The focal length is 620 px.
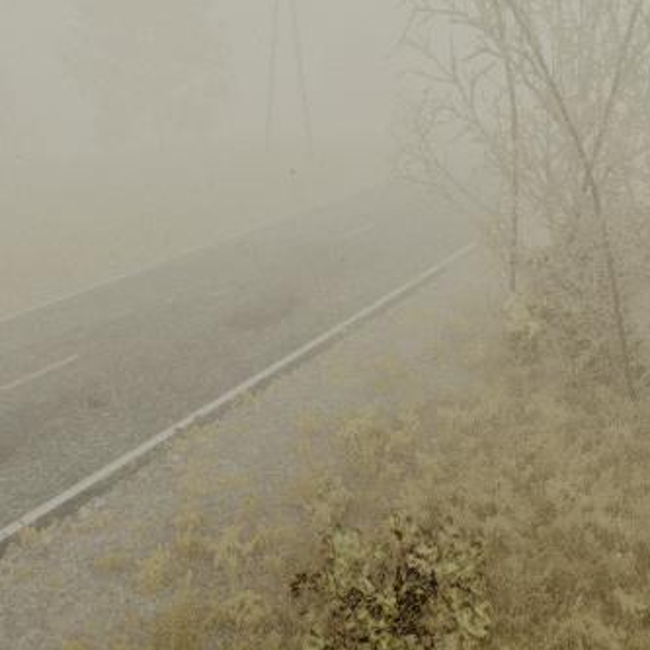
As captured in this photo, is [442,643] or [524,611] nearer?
[442,643]

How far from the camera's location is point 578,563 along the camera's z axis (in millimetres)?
7583

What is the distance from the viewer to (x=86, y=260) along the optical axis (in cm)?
1973

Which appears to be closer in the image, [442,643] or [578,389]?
[442,643]

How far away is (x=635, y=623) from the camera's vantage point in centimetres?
694

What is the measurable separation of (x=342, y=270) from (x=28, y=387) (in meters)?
7.84

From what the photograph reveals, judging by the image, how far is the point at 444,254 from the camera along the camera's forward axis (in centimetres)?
1735

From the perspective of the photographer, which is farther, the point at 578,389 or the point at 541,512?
the point at 578,389

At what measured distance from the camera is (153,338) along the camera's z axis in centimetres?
1364

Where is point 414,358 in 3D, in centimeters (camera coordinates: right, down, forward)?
(184, 64, 1251)

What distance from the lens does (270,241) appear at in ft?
63.6

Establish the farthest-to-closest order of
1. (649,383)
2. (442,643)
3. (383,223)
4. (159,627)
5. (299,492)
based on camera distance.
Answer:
(383,223), (649,383), (299,492), (159,627), (442,643)

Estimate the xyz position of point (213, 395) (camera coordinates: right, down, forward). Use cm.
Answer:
(-195, 122, 1156)

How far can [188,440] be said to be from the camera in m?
10.4

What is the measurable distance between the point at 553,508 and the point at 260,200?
722 inches

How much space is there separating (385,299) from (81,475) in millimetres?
7685

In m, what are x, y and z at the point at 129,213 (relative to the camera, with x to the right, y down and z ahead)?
(-7.05, -4.14, 23.22)

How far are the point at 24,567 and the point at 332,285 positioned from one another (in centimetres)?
918

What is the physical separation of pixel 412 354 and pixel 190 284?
6.68 metres

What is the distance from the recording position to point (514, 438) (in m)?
9.46

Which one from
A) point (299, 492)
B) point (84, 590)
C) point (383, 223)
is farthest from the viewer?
point (383, 223)

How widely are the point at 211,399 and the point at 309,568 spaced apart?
14.6 feet
